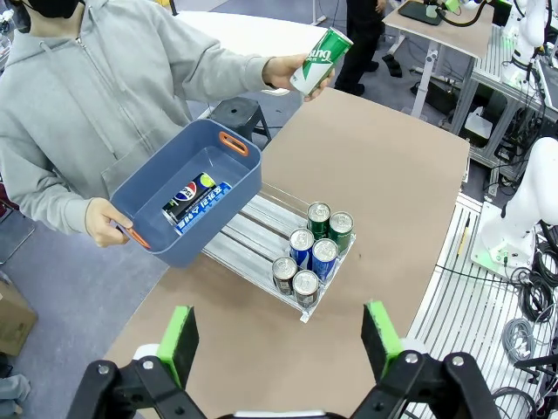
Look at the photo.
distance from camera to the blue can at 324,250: 62.2 cm
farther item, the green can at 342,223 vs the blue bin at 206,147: the blue bin
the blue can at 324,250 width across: 4.6 cm
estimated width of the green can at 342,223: 4.6 cm
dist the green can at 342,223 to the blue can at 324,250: 7.4 cm
